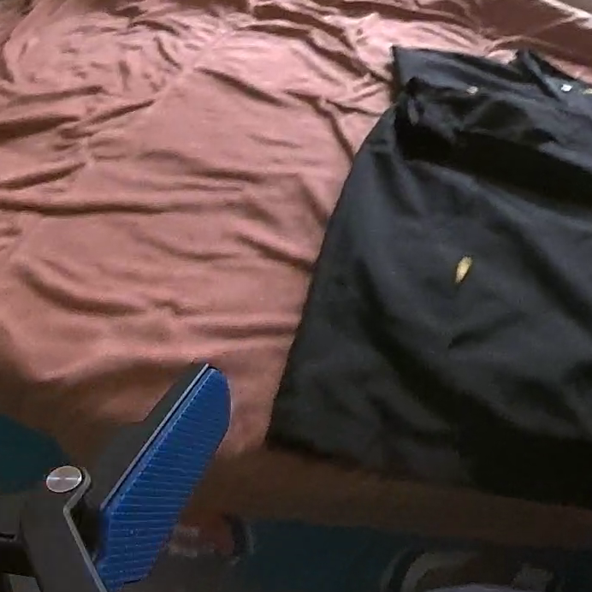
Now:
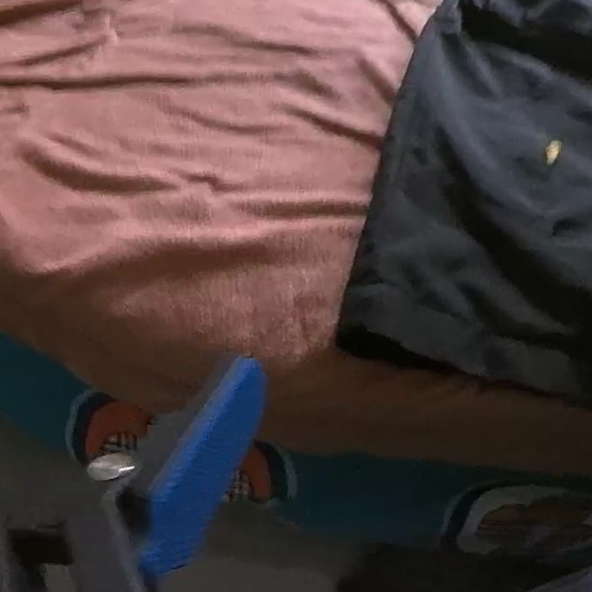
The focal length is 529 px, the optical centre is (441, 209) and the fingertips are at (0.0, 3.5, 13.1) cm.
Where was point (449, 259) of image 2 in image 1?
[359, 375]
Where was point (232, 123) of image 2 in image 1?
[190, 251]
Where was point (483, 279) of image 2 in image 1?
[387, 390]
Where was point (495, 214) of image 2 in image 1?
[401, 335]
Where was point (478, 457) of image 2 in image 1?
[402, 526]
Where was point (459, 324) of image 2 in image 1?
[363, 428]
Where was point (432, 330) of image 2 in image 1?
[340, 433]
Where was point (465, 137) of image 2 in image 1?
[382, 263]
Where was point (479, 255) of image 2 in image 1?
[385, 369]
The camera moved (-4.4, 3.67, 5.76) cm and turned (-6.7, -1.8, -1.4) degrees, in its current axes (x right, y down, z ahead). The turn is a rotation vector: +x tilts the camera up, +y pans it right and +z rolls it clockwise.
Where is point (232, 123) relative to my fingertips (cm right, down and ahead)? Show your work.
Match in image 1: (190, 251)
Lens distortion: too large to triangulate
Estimated depth ≈ 29.8 cm
Right of the camera ≈ -12.6 cm
Down from the camera ≈ -5.2 cm
From the fingertips = (right, down, depth) - fingertips = (-12.6, -5.2, 29.8) - (0.0, 3.5, 13.1) = (-12.6, -8.7, 16.7) cm
If I closed now, would that point be between the fingertips? no
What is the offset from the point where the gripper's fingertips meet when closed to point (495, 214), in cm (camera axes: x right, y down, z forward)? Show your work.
Match in image 1: (401, 335)
Lens distortion: small
Corrected for the turn = (401, 335) rotated by (6.7, 1.8, 1.4) degrees = (416, 270)
Parallax in x = 416 - 495 = -79 px
Pixels from centre = 416 - 441 = -25 px
Depth = (focal length × move right - pixels from centre × move ahead) / parallax = (529 × (-4.4) - (-25) × 5.76) / (-79) = (-2327.6 - (-144)) / (-79) = -2183.6 / (-79) = 27.6 cm
Right of the camera = (x - centre x) × depth / focal length = (495 - 441) × 27.6 / 529 = 2.8 cm
Down from the camera = (y - centre y) × depth / focal length = (214 - 209) × 27.6 / 529 = 0.3 cm
From the fingertips = (right, down, depth) - fingertips = (2.8, 0.3, 27.6) - (0.0, 3.5, 13.1) = (2.8, -3.2, 14.5) cm
If I closed now, would that point be between the fingertips? no
